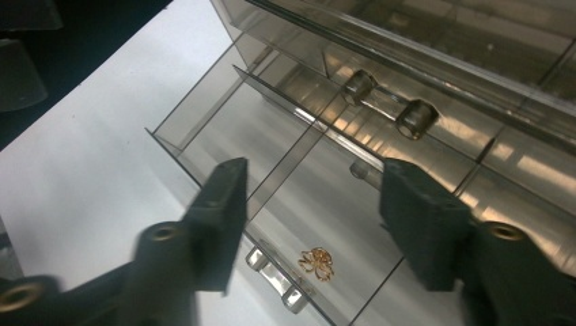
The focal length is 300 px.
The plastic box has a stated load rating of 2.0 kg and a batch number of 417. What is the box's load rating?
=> The box's load rating is 2.0 kg.
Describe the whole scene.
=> A transparent plastic organizer with dividers sits on a white surface, seen at an angle. One compartment holds a small gold-coloured metal trinket, and two dark gripper fingers reach in from the lower part of the view. The top left corner is dark.
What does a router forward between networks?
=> Data packets
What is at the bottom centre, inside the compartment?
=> A small gold-coloured metal trinket
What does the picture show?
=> A dark gripper is held over a clear plastic compartment box with a small gold-coloured metal trinket in one section.
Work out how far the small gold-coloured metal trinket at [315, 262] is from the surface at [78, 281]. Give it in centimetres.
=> 18.5 centimetres
